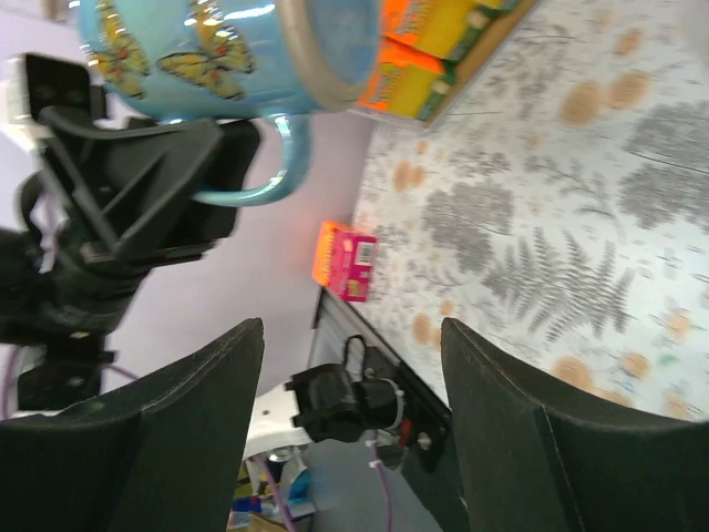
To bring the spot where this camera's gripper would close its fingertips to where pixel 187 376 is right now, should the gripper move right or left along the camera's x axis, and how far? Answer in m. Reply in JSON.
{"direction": "left", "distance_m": 0.034}

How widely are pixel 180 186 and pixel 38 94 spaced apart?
138 mm

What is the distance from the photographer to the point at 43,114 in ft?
0.775

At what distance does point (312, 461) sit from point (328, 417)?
0.394 m

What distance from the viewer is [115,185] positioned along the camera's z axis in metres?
0.233

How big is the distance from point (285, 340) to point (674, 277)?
65.9cm

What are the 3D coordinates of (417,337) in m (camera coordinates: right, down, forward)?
(0.080, 0.086, 0.563)

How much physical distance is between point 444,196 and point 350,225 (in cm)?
28.9

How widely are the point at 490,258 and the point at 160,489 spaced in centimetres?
42.7

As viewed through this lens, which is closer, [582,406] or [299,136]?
[582,406]

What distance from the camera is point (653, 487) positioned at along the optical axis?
0.158ft

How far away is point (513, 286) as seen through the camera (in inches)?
16.81

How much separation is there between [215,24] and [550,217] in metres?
0.331

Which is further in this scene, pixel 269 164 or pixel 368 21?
pixel 269 164

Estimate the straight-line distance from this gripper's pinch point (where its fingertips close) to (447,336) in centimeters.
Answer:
3.2

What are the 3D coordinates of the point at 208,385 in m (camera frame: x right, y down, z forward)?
(-0.032, 0.025, 0.095)

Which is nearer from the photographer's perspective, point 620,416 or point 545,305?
point 620,416

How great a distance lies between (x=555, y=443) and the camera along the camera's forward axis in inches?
2.51

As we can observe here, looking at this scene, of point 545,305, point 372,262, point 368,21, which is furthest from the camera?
point 372,262

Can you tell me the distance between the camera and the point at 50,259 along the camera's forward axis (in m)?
0.292

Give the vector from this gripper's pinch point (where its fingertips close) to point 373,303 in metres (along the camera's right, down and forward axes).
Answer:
(0.030, 0.030, 0.521)

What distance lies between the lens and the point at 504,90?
1.498ft

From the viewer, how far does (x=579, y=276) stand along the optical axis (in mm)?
365

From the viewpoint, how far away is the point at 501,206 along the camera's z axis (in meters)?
0.450

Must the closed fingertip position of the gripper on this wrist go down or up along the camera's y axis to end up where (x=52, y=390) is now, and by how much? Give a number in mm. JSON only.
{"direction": "down", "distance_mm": 68}

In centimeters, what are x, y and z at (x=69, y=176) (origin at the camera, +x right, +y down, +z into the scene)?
(-16.2, -5.3, 24.4)

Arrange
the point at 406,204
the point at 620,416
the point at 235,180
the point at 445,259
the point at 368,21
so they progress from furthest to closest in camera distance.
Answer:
1. the point at 406,204
2. the point at 445,259
3. the point at 235,180
4. the point at 368,21
5. the point at 620,416
